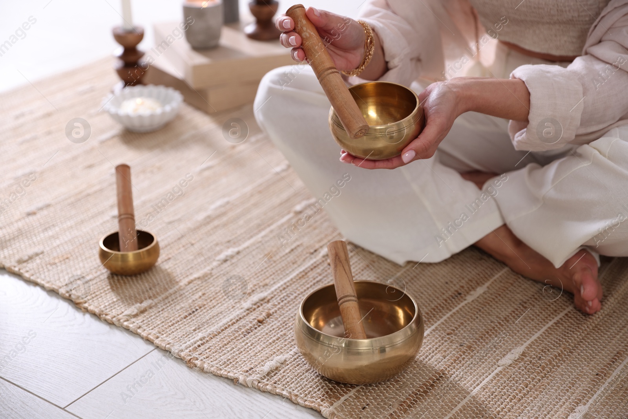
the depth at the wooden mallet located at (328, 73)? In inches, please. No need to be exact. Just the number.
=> 39
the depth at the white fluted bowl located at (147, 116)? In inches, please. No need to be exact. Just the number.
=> 61
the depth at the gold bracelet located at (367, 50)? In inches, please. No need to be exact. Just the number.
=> 46
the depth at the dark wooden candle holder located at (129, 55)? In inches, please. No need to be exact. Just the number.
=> 65
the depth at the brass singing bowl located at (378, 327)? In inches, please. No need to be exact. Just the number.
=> 42
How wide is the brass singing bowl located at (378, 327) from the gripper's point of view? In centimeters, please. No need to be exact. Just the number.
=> 13
